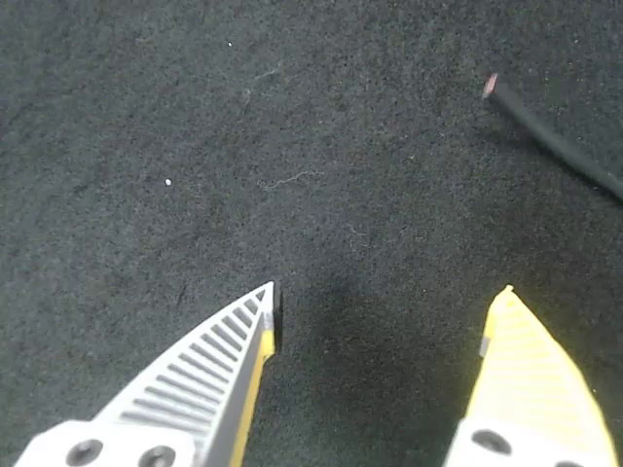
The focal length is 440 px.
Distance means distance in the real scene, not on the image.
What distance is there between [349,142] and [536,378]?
3.98 inches

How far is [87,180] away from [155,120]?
0.032m

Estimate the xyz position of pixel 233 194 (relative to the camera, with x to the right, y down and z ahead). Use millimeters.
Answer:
(-24, -12, 157)

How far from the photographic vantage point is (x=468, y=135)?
164 millimetres

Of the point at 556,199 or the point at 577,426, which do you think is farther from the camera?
the point at 556,199

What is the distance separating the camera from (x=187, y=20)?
163mm

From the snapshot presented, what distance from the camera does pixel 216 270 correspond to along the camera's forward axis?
0.506 feet

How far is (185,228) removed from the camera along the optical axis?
0.155 meters

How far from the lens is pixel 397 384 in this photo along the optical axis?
15.3 cm

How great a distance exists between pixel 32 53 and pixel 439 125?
5.88 inches

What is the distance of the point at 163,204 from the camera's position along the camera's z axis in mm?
156

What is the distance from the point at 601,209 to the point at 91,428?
0.575 ft

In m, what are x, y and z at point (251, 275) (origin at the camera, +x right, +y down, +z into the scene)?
(-0.017, 0.017, 0.155)

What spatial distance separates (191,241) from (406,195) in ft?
0.258

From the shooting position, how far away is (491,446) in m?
0.067

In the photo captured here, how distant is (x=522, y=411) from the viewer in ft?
0.254

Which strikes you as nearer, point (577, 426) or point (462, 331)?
point (577, 426)

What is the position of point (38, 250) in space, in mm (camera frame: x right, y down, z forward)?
(-90, 7, 152)

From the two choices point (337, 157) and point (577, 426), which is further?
point (337, 157)

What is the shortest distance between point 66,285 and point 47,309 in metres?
0.010

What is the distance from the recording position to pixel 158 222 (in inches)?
6.11
